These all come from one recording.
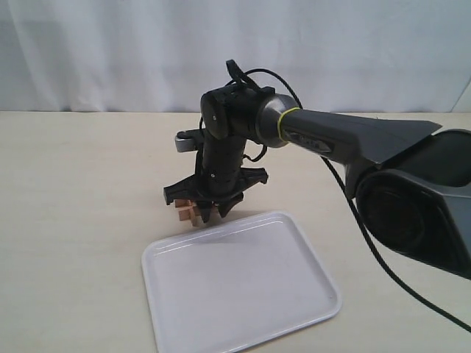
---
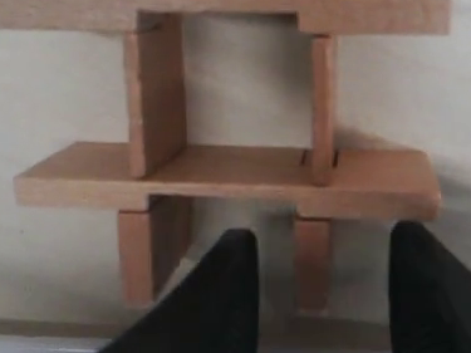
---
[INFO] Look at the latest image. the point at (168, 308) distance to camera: 9 centimeters.
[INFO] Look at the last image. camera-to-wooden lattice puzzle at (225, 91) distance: 13 centimeters.
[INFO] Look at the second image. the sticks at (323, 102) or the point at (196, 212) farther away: The point at (196, 212).
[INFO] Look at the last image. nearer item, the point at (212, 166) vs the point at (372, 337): The point at (212, 166).
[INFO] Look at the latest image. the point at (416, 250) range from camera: 10 centimeters.
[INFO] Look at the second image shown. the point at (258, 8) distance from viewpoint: 10 centimeters.
